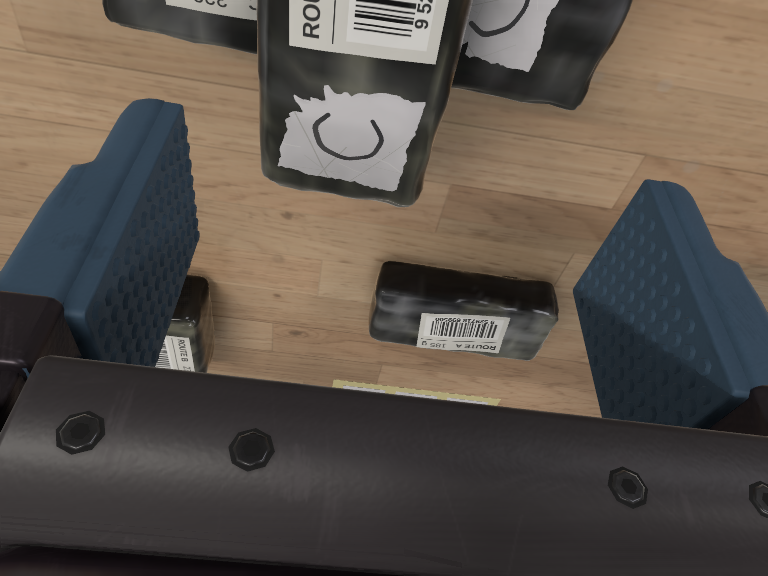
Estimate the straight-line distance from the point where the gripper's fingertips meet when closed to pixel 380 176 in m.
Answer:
0.070

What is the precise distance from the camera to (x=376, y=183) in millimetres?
200

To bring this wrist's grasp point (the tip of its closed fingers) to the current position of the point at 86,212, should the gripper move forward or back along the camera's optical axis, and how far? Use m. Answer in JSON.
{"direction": "back", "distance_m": 0.043}

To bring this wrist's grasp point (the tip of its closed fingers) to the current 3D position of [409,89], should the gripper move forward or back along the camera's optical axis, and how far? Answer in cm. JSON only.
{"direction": "forward", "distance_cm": 4.1}

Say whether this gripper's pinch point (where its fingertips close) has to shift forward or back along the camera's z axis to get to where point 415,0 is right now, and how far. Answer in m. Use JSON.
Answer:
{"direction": "forward", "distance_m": 0.021}

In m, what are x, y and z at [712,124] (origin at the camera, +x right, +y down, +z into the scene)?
(0.178, -0.088, 0.309)

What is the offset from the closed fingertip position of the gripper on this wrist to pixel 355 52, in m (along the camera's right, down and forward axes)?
(-0.013, -0.049, 0.032)

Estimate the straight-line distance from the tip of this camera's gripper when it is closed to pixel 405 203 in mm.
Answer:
79

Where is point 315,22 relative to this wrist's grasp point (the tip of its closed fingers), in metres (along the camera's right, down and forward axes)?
(-0.024, -0.055, 0.026)

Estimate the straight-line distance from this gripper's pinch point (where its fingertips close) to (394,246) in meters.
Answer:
0.261

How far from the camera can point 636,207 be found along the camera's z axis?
12.3cm

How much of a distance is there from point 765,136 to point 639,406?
0.915ft

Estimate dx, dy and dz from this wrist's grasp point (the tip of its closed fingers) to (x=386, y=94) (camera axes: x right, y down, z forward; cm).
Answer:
(-0.4, -4.1, 4.2)

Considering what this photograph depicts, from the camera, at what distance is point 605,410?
124mm

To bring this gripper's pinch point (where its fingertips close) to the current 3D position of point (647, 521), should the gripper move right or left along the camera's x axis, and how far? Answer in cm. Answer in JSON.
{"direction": "right", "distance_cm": 2.4}

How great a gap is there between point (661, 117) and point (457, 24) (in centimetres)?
19.7

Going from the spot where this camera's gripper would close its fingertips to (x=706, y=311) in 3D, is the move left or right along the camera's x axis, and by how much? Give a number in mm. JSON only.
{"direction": "right", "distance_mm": 50}

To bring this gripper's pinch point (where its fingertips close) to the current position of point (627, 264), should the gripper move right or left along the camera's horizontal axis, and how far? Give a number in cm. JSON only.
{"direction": "right", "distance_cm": 4.7}

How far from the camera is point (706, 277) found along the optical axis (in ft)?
0.335

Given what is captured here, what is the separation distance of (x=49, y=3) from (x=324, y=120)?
189 millimetres
